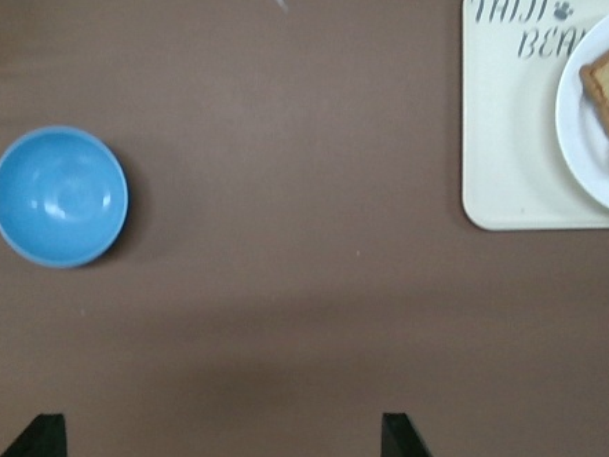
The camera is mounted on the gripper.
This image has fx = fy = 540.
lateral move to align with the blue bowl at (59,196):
20cm left.
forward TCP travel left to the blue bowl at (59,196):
40cm.
